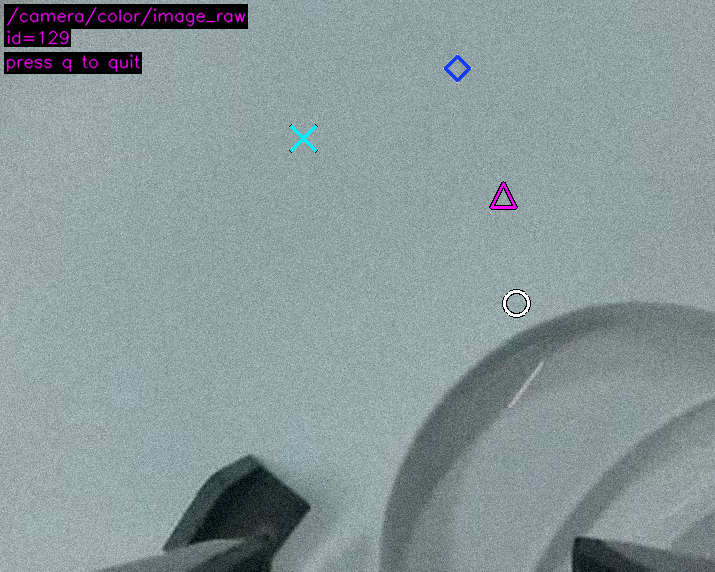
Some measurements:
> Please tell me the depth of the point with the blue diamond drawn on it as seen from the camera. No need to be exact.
Approximately 55 cm.
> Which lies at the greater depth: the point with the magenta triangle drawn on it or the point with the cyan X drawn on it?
The point with the cyan X drawn on it, by depth.
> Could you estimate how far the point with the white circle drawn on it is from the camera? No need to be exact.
Approximately 46 cm.
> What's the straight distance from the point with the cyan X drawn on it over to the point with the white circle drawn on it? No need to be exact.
~37 cm
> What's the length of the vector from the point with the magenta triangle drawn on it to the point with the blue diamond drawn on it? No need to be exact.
Around 21 cm, point to point.
